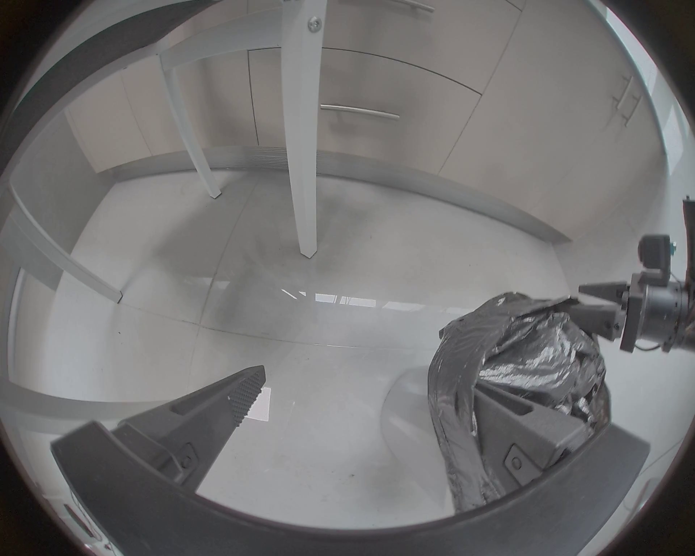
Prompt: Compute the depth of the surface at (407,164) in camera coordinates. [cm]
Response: 40.4 centimetres.

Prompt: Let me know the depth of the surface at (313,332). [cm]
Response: 32.1 centimetres.

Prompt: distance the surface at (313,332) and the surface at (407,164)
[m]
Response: 0.436 metres.

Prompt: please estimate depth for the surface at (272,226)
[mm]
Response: 406 millimetres.

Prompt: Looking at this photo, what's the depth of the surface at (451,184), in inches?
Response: 19.1 inches.

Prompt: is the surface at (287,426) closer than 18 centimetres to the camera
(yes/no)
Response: No.

